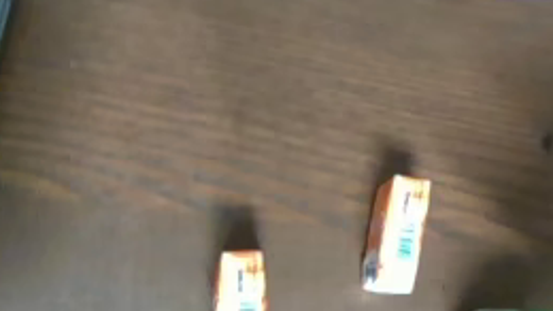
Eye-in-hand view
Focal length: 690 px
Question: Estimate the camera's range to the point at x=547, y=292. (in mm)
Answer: Depth: 505 mm.

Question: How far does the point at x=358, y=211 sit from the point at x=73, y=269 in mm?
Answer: That's roughly 195 mm.

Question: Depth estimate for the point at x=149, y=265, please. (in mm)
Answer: 470 mm.

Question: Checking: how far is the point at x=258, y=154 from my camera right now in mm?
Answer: 494 mm or so.

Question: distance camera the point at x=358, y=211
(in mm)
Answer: The point at x=358, y=211 sits about 496 mm away.

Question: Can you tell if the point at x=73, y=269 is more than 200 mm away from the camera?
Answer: Yep.

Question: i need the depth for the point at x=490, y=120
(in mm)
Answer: Around 524 mm.

